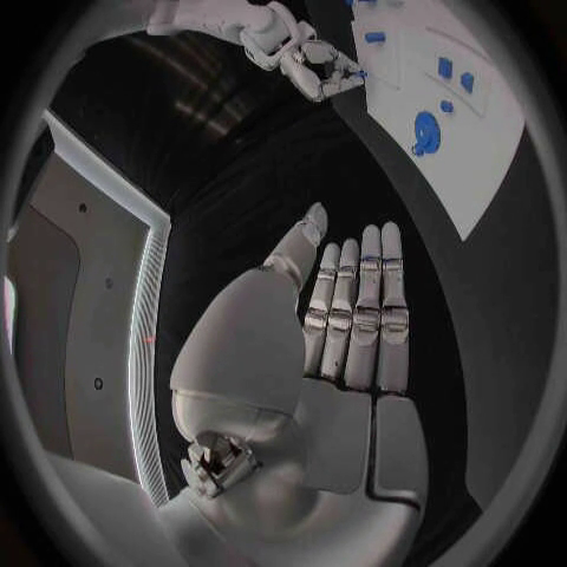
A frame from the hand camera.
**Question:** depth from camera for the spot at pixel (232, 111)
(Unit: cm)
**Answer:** 85.1 cm

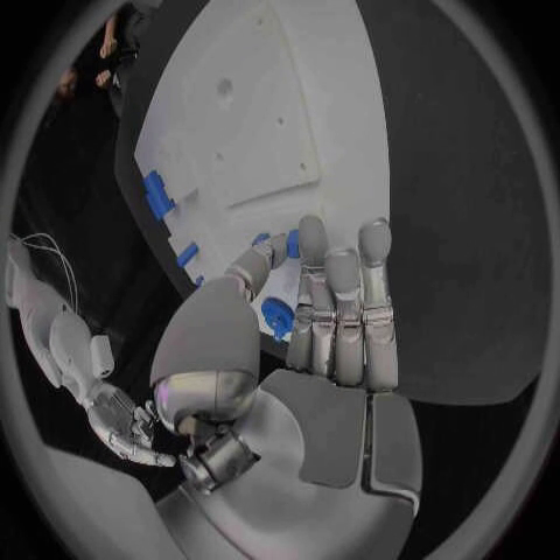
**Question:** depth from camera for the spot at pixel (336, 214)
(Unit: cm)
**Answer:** 11.6 cm

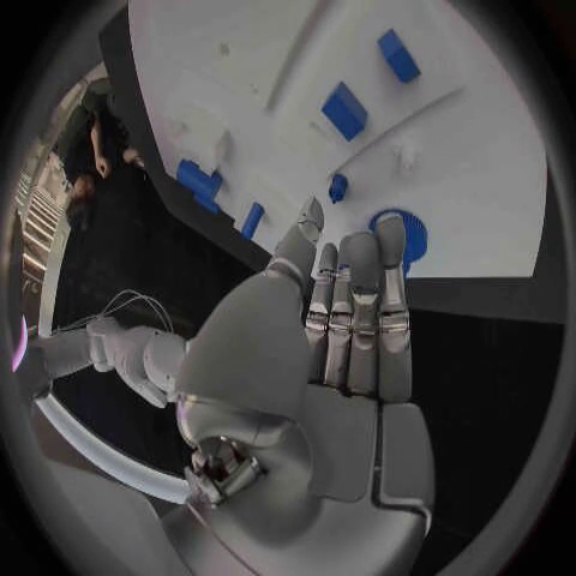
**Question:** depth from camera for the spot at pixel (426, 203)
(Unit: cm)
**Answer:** 9.2 cm

